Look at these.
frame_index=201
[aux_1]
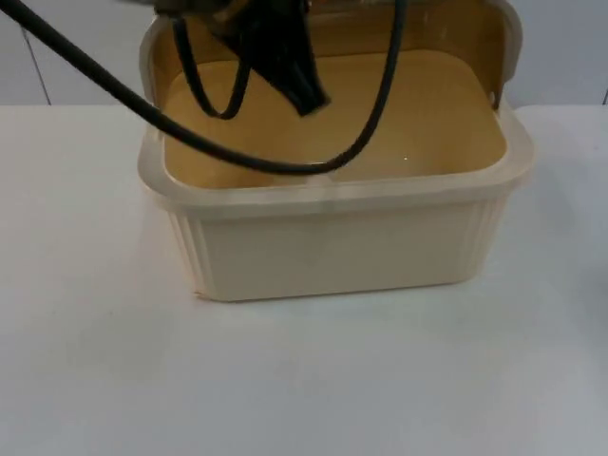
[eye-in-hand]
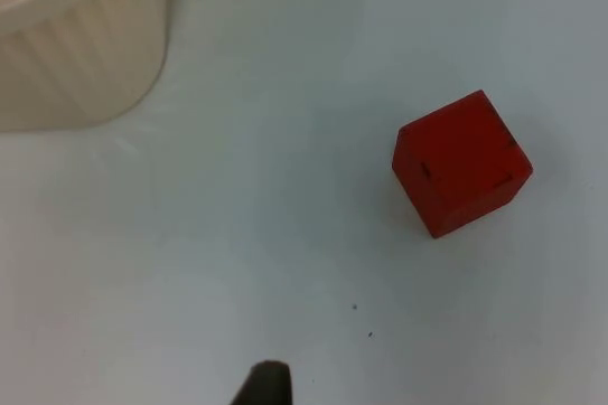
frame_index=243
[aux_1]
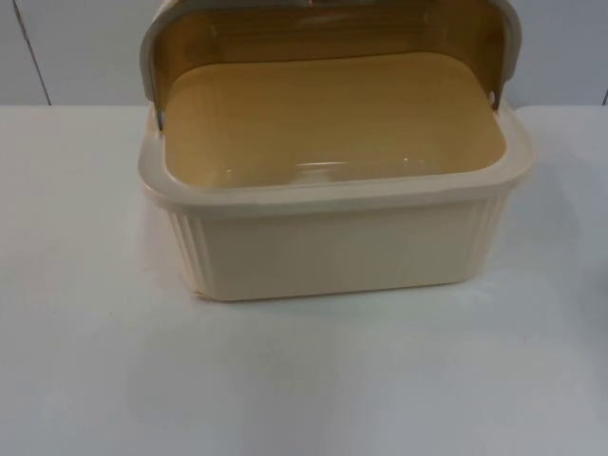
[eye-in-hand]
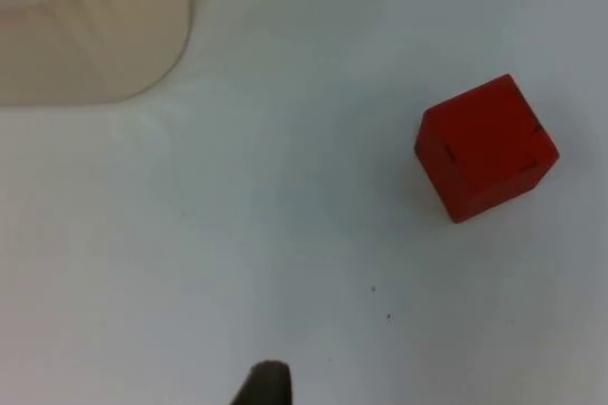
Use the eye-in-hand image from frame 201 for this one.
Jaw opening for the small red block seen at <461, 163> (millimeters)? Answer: 67 mm
